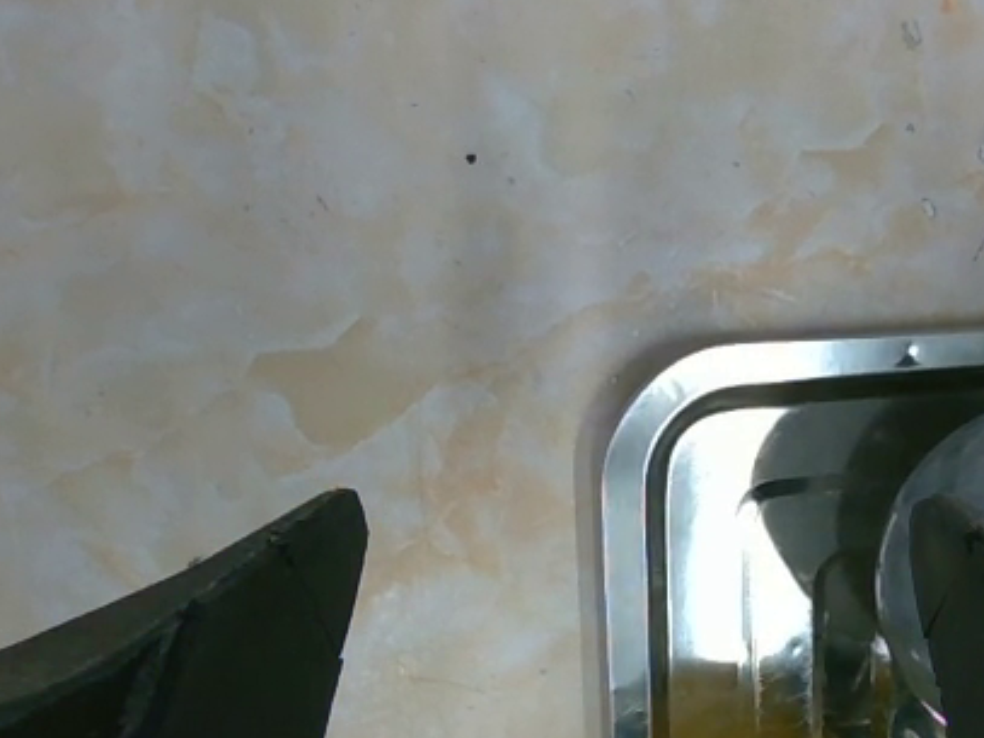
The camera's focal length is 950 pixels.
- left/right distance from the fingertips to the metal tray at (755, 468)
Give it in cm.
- About 3.3 cm right, I think.
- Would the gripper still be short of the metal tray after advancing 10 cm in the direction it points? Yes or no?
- No
